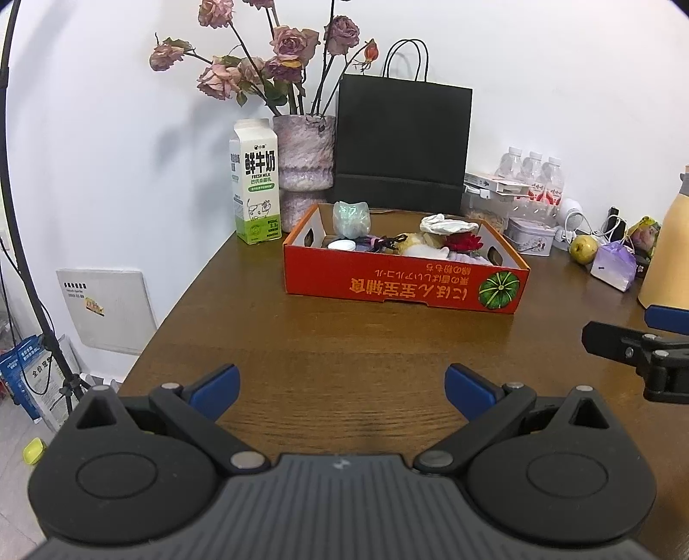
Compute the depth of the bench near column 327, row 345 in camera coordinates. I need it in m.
0.339 m from the camera.
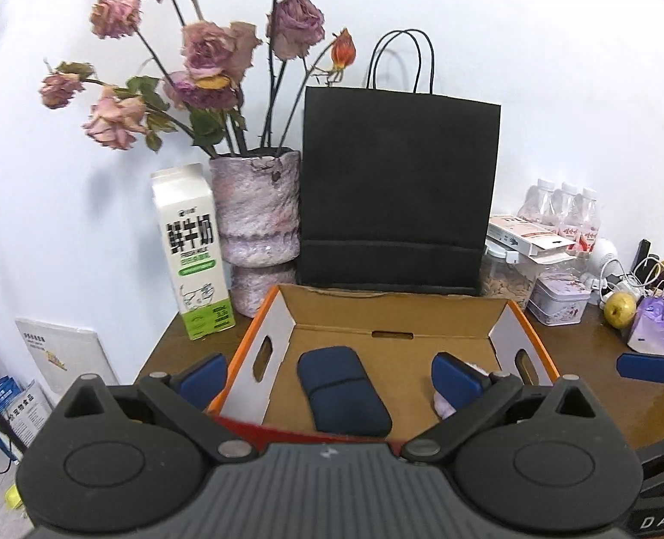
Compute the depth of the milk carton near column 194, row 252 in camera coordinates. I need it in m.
0.374 m from the camera.
